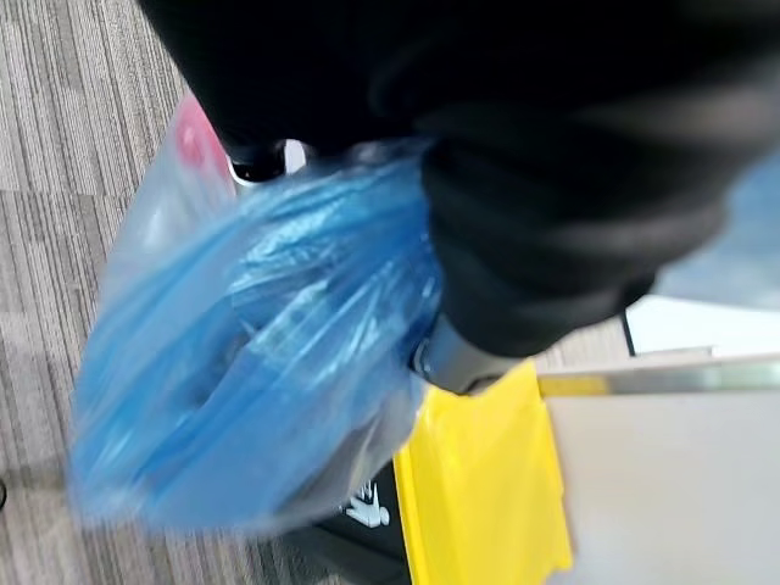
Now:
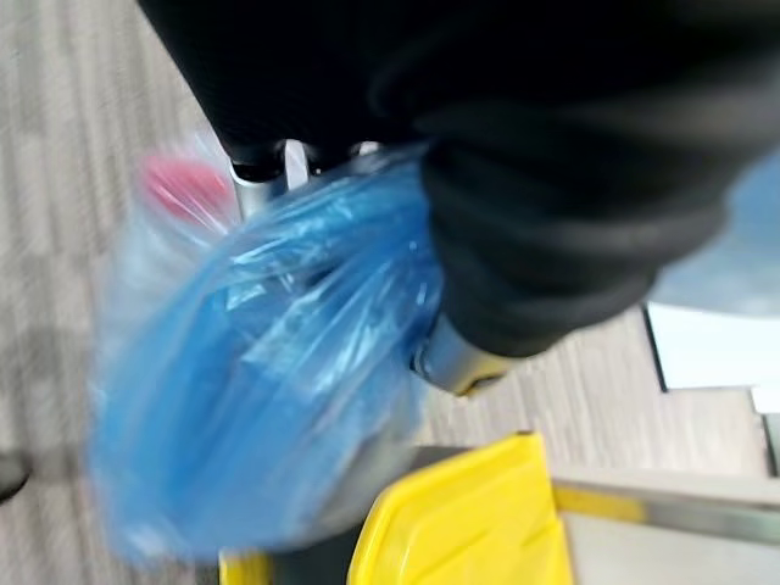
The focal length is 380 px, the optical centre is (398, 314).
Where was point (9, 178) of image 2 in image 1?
[62, 124]
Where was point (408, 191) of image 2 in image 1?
moved
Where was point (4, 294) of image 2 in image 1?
[63, 224]
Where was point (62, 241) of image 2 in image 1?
[110, 182]
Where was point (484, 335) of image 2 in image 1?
on the gripper
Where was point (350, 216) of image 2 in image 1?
moved
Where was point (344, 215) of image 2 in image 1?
moved
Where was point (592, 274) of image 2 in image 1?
on the gripper
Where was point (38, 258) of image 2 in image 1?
[91, 196]
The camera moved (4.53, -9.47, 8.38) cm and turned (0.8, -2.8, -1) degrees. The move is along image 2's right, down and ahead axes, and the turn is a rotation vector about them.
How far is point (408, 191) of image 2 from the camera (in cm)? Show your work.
Same point in image 1: it moved, so can't triangulate
Depth by eye ≈ 9.5 cm
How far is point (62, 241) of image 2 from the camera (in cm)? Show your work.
Same point in image 1: (110, 182)
Lens distortion: small
Corrected for the turn = (110, 182) rotated by (-0.8, 2.8, 1) degrees = (142, 188)
Parallax in x = 142 − 62 = 80 px
Pixels from centre = 142 − 398 = -256 px
Depth = (focal length × move right − pixels from centre × move ahead) / parallax = (380 × 4.53 − (-256) × 8.38) / 80 = (1721.4 − (-2145.28)) / 80 = 3866.68 / 80 = 48.3 cm
